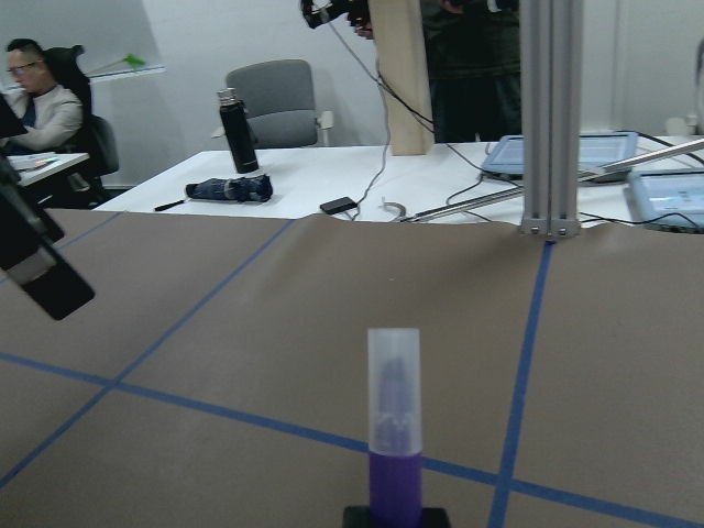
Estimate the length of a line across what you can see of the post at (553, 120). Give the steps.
True size ≈ 6.1 cm
Edges: (523, 120), (580, 120)
Apparent size = 580 − 523 = 57 px
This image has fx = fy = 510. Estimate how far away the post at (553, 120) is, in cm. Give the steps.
Distance from the camera = focal length × true size ÷ apparent size = 510 × 6.1 ÷ 57 = 54.6 cm
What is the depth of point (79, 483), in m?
0.423
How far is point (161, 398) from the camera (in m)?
0.500
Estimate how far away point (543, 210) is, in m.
0.632
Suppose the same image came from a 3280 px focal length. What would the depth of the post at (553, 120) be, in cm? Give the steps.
Distance from the camera = focal length × true size ÷ apparent size = 3280 × 6.1 ÷ 57 = 351.0 cm
